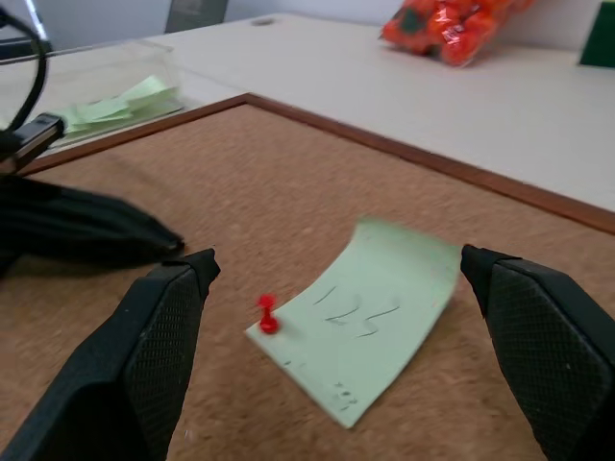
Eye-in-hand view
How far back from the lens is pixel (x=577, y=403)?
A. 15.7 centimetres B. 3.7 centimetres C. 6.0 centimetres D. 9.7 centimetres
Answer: C. 6.0 centimetres
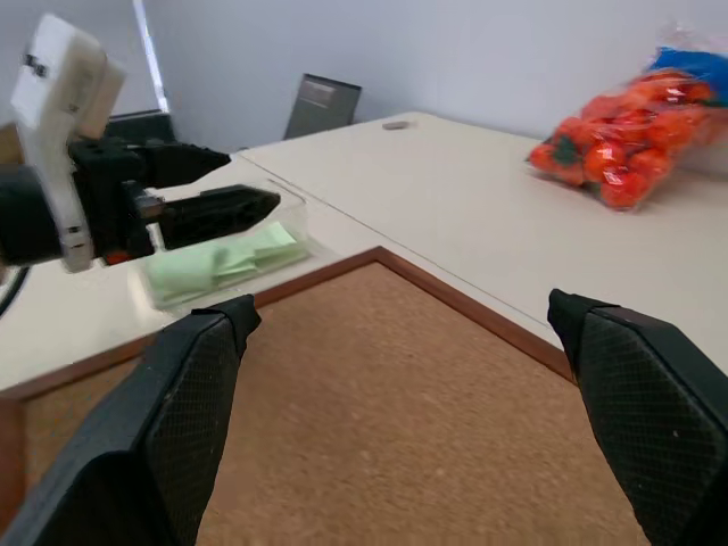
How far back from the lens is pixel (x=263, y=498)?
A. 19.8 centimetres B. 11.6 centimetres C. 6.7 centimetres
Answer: A. 19.8 centimetres
